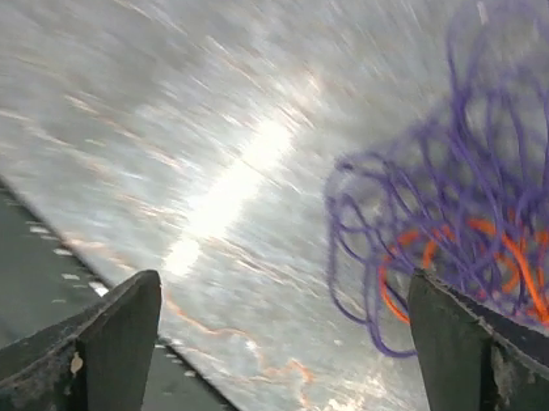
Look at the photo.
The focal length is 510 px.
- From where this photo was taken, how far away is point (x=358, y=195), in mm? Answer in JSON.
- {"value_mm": 237}
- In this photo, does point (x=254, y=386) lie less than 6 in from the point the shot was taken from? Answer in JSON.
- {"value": false}
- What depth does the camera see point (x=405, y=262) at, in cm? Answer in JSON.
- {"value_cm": 23.0}
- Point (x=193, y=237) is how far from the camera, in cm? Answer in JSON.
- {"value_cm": 26.1}
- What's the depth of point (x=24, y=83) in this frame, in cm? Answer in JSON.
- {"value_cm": 28.4}
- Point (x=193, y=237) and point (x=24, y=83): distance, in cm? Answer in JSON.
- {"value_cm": 12.8}
